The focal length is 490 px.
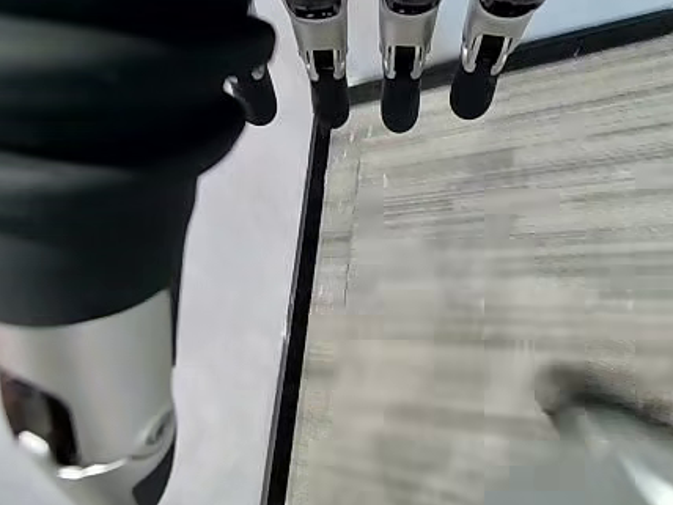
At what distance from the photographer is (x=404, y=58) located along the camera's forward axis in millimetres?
155

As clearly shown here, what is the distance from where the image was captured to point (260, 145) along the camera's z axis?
2.286 feet

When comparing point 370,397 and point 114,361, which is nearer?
point 114,361

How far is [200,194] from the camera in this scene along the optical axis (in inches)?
23.85

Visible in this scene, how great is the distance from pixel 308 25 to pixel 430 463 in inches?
24.73

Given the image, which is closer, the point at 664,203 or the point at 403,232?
the point at 664,203

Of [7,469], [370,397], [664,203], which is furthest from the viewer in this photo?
[370,397]

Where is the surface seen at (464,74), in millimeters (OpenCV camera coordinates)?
(43, -60, 163)

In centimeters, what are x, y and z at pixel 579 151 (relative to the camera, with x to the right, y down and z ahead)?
(32.3, -13.4, 64.2)

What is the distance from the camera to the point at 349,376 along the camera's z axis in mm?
731

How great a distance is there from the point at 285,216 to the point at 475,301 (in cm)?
30.1

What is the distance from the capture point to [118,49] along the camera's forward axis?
5.1 cm

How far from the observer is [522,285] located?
64.2 centimetres

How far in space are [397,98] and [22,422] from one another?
0.464 feet

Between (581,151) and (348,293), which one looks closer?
(581,151)

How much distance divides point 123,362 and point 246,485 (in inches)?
27.09

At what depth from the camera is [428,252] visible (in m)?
0.718

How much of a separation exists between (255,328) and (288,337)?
0.073m

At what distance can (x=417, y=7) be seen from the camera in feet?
0.387

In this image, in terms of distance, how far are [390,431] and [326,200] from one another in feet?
1.225

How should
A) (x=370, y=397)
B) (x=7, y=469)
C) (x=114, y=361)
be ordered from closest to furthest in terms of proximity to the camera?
(x=114, y=361) < (x=7, y=469) < (x=370, y=397)

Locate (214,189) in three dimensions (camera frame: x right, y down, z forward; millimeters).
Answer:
(-151, -79, 624)

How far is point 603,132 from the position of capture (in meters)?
0.632
